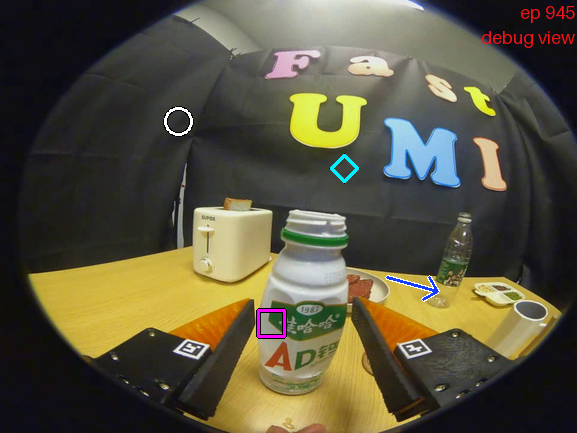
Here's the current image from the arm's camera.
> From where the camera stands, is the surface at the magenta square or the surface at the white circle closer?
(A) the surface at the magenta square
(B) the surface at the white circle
A
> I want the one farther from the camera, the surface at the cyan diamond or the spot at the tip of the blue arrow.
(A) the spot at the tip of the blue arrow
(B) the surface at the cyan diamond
B
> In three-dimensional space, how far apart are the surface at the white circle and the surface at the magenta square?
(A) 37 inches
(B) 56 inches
A
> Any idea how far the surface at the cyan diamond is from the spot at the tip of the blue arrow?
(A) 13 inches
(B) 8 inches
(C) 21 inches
C
